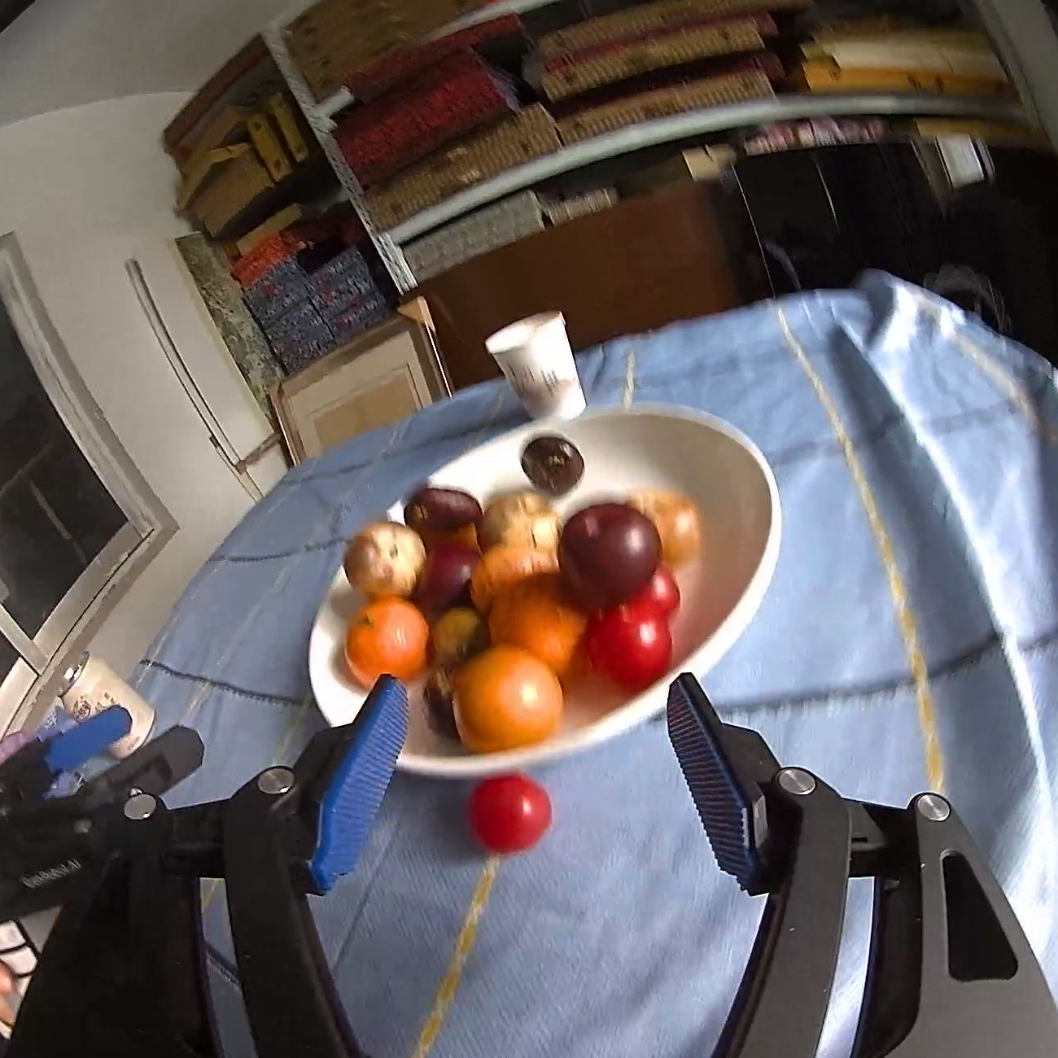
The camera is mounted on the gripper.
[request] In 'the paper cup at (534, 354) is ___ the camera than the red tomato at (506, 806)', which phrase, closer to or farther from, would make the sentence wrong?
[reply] Closer to.
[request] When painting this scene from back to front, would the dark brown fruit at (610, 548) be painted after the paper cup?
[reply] Yes.
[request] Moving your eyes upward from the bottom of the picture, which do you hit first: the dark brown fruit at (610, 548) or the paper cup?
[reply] The dark brown fruit.
